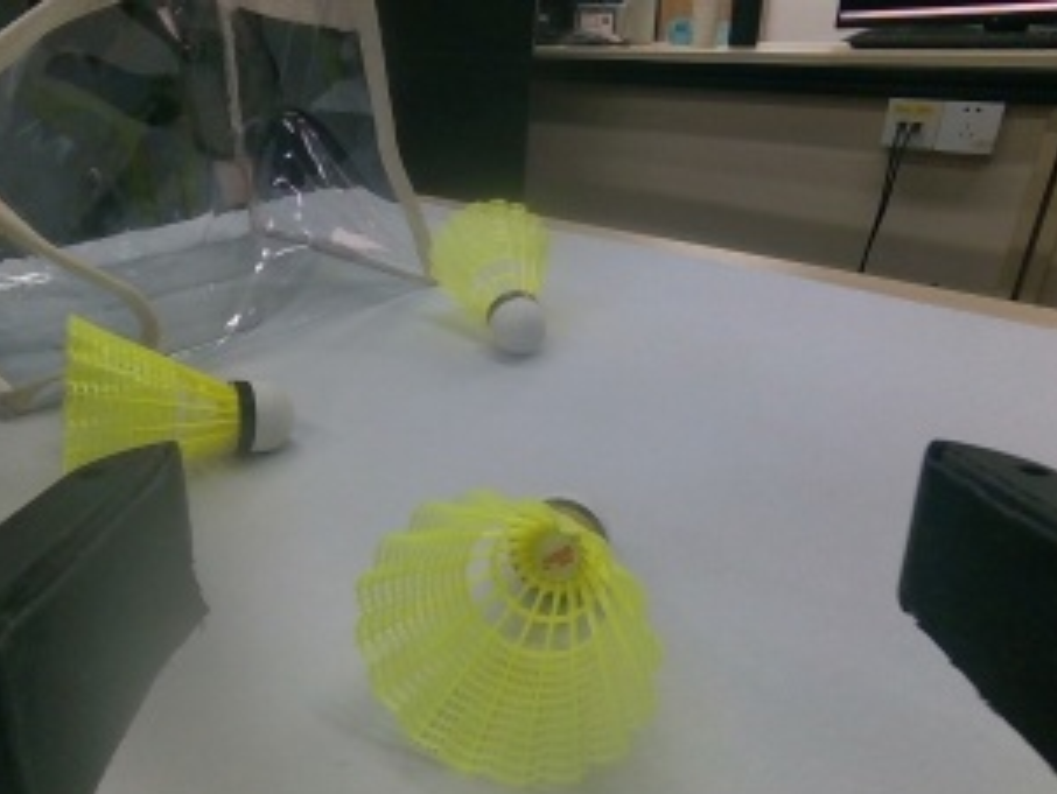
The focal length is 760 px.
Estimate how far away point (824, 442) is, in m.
0.285
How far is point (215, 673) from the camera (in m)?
0.190
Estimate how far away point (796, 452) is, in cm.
27.8
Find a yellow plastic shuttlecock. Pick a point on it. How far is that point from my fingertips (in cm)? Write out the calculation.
Where the fingertips would meet: at (538, 462), depth: about 11.2 cm
Yellow plastic shuttlecock: at (141, 400), depth: about 24.7 cm
Forward = object depth - fingertip depth = 24.7 - 11.2 = 13.5 cm
Right of the fingertips: about -11.8 cm
Down from the fingertips: about -1.2 cm
Total distance = sqrt(forward^2 + right^2 + down^2) = sqrt(13.5^2 + (-11.8)^2 + (-1.2)^2) = 18.0 cm
